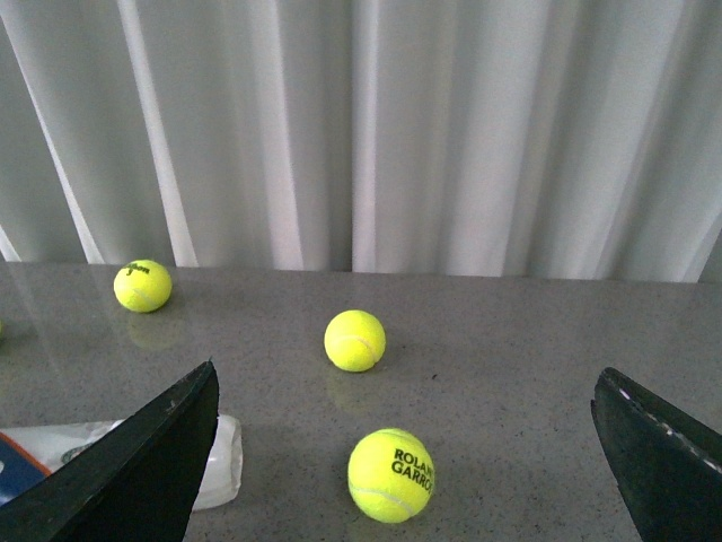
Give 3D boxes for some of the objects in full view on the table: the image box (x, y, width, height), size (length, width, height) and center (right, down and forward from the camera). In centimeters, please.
yellow tennis ball: [349, 428, 86, 95], [6.1, 5.2, 6.6], [2.3, 16.7, 34.4] cm

